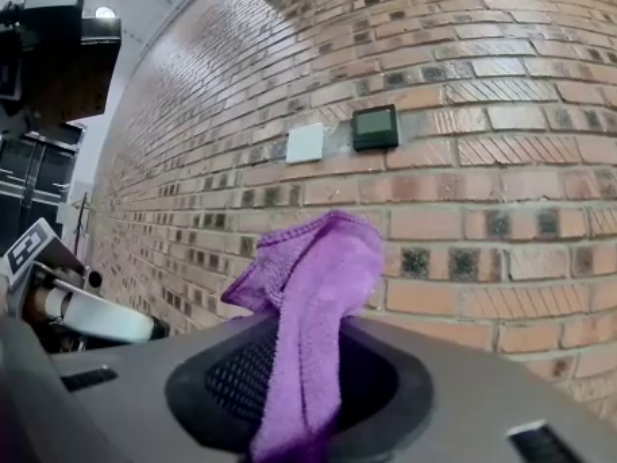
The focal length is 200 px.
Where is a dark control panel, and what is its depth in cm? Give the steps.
Pixel: (376, 127)
Edge pixels: (351, 131), (397, 125)
Size in pixels = sqrt((397 - 351)^2 + (131 - 125)^2) = 46 px
Real size ≈ 8.8 cm
Distance = focal length * real size / size in pixels = 200 * 8.8 / 46 = 38.3 cm
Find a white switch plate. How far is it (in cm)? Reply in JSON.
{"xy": [304, 143], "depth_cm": 45.3}
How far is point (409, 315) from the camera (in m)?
0.288
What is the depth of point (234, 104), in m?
0.657
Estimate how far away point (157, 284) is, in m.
0.750
